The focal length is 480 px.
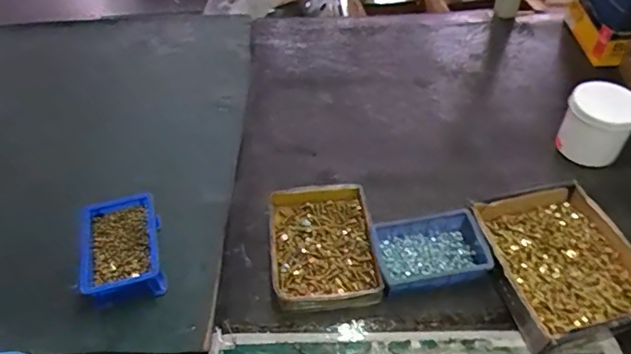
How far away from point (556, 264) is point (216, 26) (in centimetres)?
86.1

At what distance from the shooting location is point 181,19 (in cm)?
106.7

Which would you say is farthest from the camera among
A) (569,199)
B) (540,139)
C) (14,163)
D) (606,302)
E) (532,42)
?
(532,42)

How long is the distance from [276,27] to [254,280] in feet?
2.02

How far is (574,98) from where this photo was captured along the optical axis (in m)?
0.76

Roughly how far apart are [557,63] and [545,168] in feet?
1.31

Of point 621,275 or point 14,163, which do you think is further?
point 14,163

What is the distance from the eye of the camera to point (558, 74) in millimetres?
1013

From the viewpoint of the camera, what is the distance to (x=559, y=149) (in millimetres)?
805

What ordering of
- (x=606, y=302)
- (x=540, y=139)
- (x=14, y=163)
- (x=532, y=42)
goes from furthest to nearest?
1. (x=532, y=42)
2. (x=14, y=163)
3. (x=540, y=139)
4. (x=606, y=302)

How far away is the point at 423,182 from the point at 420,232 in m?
0.11

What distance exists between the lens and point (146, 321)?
63.3cm

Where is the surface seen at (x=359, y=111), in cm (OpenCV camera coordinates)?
(8.1, -11.9, 88.5)

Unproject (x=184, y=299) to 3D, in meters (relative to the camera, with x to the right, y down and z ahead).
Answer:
(-0.178, 0.166, 0.657)

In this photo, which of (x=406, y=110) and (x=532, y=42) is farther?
(x=532, y=42)

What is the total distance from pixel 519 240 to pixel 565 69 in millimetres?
510

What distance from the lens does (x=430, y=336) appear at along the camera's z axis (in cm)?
60.7

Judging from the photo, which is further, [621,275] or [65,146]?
[65,146]

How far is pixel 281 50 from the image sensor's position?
1020mm

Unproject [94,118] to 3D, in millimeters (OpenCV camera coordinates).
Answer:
(-419, -110, 918)

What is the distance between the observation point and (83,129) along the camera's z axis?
3.013 ft

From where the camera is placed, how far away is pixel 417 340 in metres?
0.60

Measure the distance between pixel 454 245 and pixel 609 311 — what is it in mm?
199
